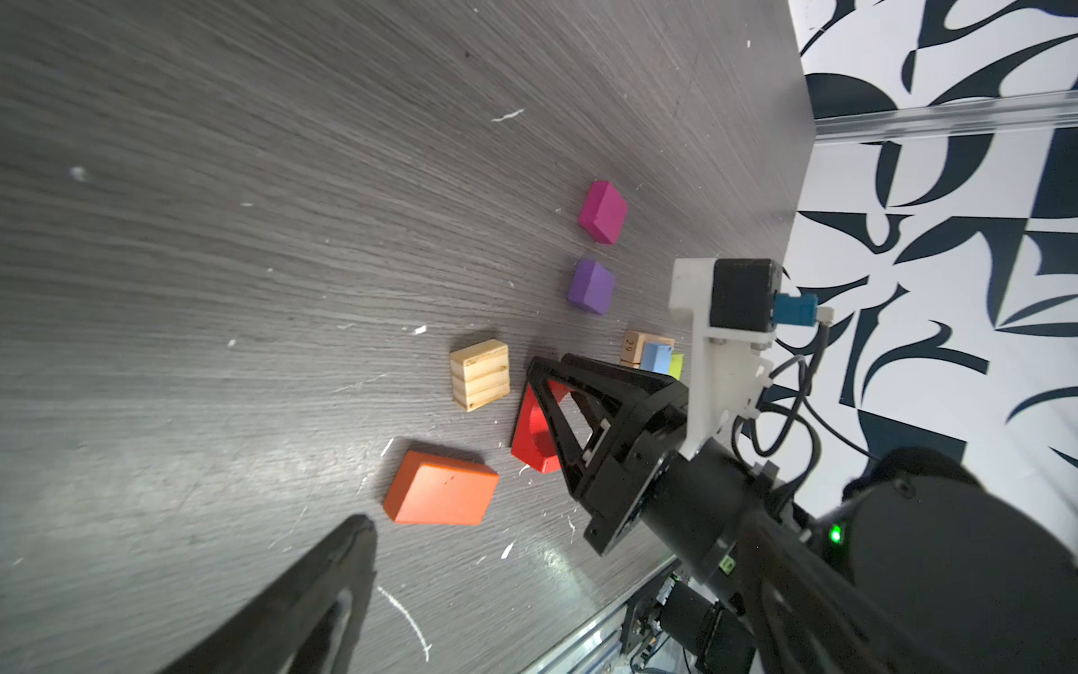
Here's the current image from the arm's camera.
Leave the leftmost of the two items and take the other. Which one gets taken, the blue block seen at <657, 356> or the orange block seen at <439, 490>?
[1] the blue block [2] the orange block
1

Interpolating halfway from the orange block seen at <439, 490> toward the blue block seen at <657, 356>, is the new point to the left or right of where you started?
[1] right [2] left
1

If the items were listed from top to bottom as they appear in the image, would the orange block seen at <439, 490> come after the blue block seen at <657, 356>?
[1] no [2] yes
2

